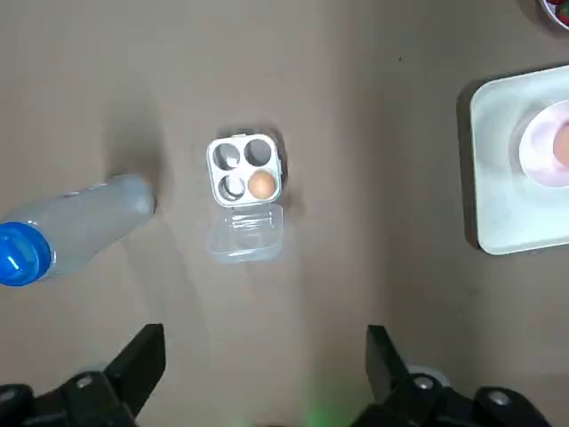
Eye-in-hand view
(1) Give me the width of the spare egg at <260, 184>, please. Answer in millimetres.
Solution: 38 mm
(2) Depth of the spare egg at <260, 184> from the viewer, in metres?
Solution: 0.489 m
